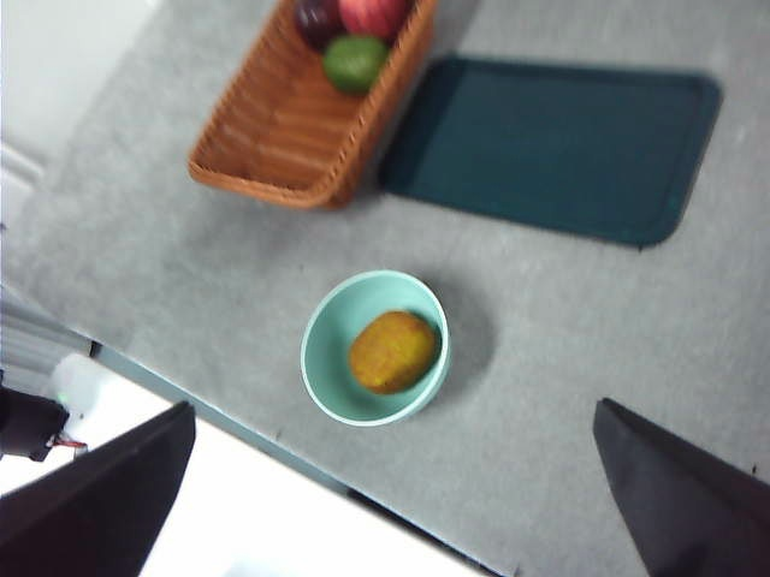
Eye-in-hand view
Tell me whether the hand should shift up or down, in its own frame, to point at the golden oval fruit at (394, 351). down
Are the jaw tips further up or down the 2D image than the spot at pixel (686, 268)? down
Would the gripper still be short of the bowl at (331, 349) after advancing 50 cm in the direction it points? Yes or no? no
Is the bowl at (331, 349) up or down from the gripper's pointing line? down
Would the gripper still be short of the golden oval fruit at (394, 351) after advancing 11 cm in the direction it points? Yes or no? yes
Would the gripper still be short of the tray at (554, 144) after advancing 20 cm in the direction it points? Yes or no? yes
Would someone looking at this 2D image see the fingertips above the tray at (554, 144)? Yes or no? no
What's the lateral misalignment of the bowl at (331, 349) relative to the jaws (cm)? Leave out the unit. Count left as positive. +5
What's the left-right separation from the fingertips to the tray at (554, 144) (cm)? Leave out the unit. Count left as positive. -14
